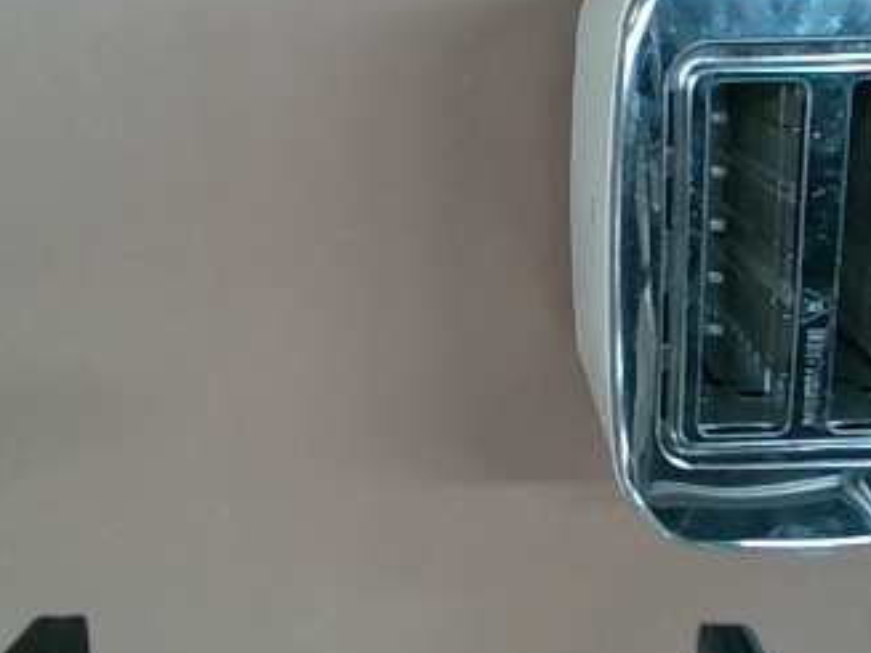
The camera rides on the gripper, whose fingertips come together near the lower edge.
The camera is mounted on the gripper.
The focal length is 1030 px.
how do i move the hand so it points straight at the toaster @ column 808, row 270, left/right and up/down
Use cm. 14.2 right; 3.3 up
find the forward offset of the toaster @ column 808, row 270 from the fingertips along the tool axis
Use cm. Just the number. 23.4
